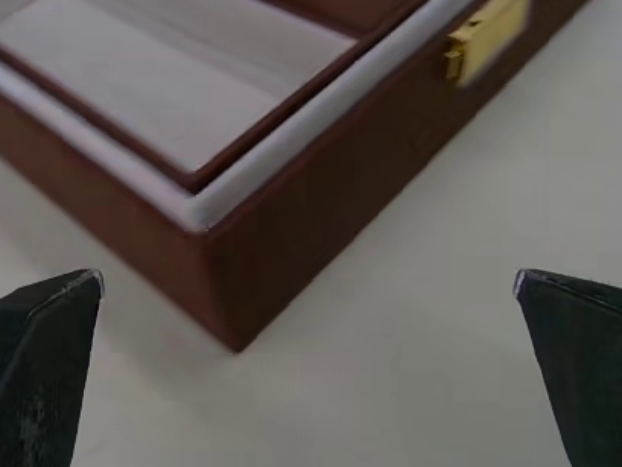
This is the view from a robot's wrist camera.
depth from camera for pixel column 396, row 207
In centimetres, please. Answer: About 19.8 cm.
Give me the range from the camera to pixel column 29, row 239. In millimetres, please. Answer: 199 mm, roughly.
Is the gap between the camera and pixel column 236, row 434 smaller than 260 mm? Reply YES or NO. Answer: YES.
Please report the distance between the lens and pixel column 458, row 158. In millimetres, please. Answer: 210 mm from the camera.
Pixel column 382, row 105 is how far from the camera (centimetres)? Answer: I'd estimate 16.5 cm.
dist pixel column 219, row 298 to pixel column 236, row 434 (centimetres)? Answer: Estimated: 3.6 cm.
